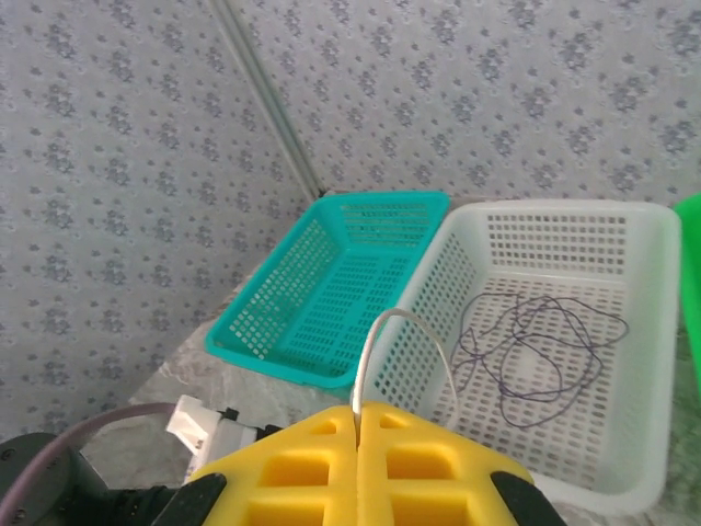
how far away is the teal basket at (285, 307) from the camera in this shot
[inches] Approx. 27.5 in.
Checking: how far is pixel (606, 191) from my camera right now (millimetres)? Approx. 657 mm.
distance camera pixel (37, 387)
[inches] Approx. 26.7 in.
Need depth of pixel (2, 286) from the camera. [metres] Approx. 0.626 m.
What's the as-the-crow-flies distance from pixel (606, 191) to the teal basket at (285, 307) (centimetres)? Approx. 53.6 cm.
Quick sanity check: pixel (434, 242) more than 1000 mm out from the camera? No.
